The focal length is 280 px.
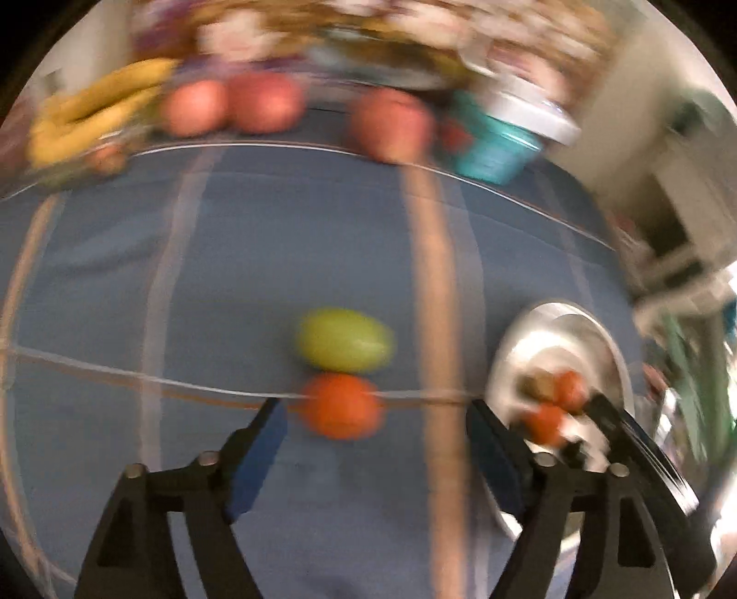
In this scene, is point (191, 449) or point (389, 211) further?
point (389, 211)

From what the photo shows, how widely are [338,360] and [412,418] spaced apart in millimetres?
70

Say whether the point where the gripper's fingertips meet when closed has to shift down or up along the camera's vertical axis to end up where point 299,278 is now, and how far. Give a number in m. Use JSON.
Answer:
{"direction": "up", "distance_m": 0.066}

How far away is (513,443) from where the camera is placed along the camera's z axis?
0.254 ft

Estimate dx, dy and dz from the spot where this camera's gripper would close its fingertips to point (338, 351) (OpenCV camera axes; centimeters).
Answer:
(-1.9, -1.9, 2.6)

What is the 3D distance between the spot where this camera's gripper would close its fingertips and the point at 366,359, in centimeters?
3.6

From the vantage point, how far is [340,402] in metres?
0.146

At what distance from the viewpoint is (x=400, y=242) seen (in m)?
0.220

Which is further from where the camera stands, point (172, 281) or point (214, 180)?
point (214, 180)

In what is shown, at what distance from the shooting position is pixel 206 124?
19.4 cm

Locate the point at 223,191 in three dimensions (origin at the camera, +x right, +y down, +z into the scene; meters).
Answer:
(-0.124, -0.109, 0.193)

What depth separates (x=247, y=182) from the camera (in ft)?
0.661

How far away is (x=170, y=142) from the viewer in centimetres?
19.4

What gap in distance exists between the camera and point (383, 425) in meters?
0.178

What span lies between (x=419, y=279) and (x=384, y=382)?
8.3 centimetres

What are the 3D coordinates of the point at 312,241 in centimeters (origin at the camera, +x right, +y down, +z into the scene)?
(-4.4, -6.1, 20.1)

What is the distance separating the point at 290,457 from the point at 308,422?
2.6 centimetres

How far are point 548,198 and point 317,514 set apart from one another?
47.0 centimetres

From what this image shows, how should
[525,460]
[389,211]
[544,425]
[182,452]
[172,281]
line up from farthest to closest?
1. [389,211]
2. [544,425]
3. [172,281]
4. [182,452]
5. [525,460]

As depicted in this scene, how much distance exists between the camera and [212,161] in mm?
199

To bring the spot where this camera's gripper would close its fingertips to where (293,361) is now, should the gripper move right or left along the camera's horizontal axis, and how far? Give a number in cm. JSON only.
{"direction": "left", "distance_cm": 5.0}

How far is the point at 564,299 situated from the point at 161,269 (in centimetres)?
39.1

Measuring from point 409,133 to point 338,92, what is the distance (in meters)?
0.121

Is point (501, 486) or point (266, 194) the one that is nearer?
point (501, 486)

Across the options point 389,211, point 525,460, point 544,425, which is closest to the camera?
point 525,460

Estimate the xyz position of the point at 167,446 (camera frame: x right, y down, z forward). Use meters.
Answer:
(-0.131, 0.078, 0.133)

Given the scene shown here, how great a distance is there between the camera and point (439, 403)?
194mm
